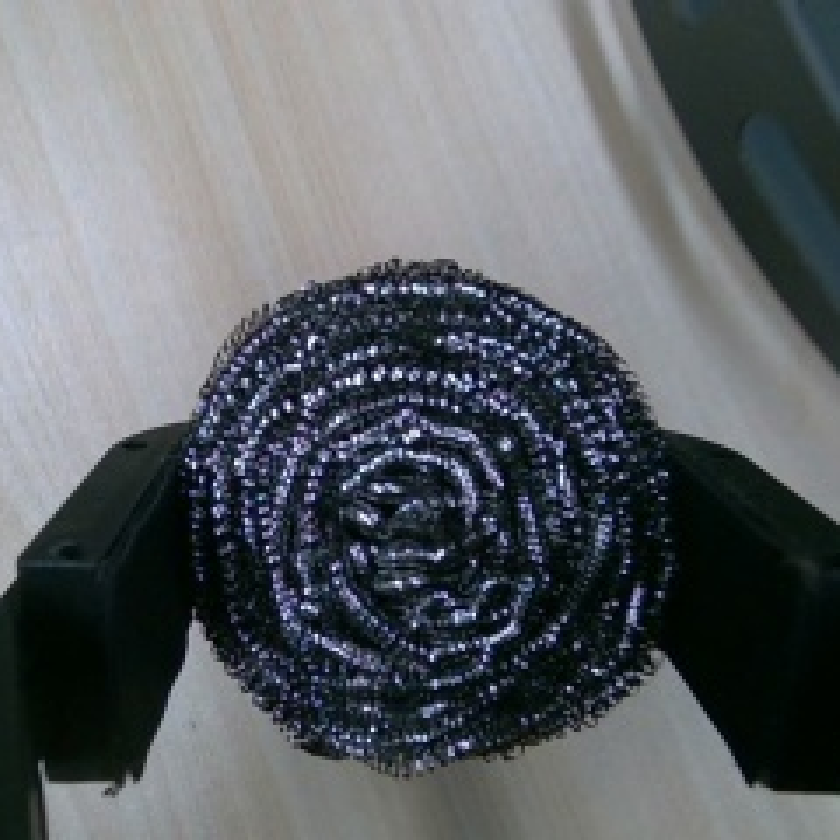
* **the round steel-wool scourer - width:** 5.3 cm
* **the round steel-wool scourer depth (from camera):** 8.0 cm
